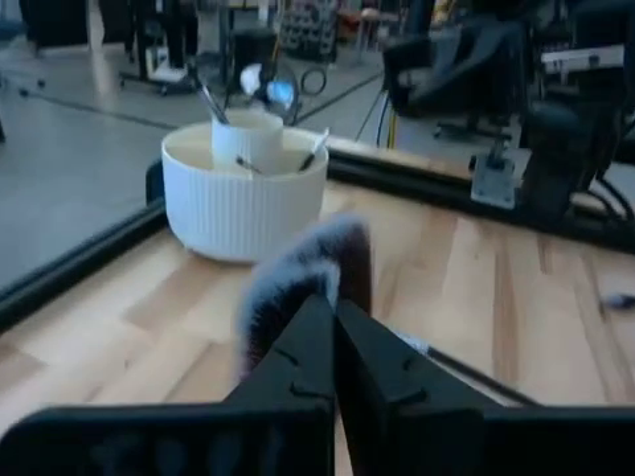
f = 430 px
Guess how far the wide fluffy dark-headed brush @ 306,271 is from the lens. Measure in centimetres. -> The estimated depth of the wide fluffy dark-headed brush @ 306,271 from the camera is 10.9 cm.
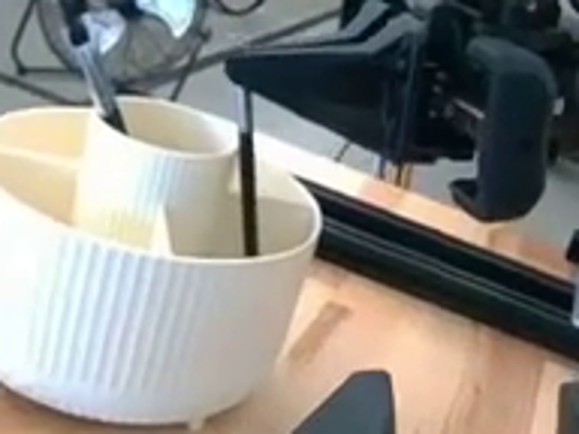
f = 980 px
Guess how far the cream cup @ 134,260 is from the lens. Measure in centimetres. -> The estimated depth of the cream cup @ 134,260 from the camera is 36.5 cm.
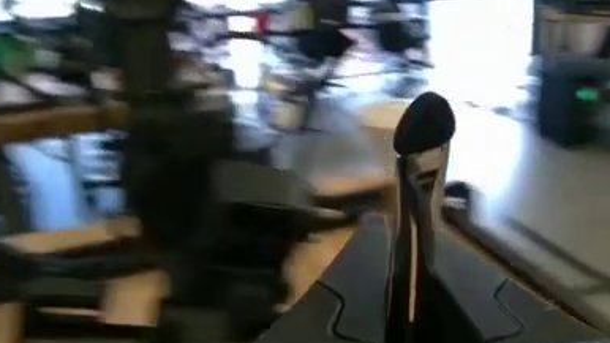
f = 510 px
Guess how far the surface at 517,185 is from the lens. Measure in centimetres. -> The estimated depth of the surface at 517,185 from the camera is 282.4 cm.
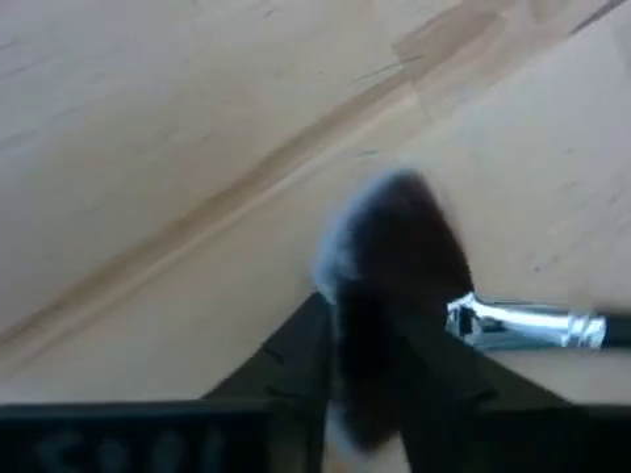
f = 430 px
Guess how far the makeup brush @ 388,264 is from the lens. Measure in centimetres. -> The estimated depth of the makeup brush @ 388,264 from the camera is 10.3 cm.
